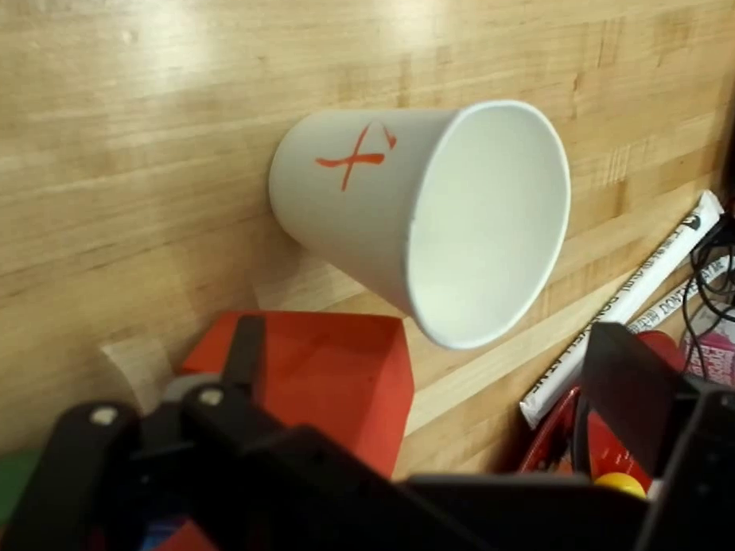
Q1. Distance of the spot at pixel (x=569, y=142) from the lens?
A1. About 14 inches.

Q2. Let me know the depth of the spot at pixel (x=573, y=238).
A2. About 16 inches.

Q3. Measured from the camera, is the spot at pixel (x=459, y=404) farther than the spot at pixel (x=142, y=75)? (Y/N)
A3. Y.

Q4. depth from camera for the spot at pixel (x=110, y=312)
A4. About 8 inches.

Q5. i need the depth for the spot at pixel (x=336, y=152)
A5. About 8 inches.

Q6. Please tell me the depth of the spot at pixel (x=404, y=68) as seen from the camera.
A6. About 10 inches.

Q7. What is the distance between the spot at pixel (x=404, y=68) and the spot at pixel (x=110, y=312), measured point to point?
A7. About 6 inches.

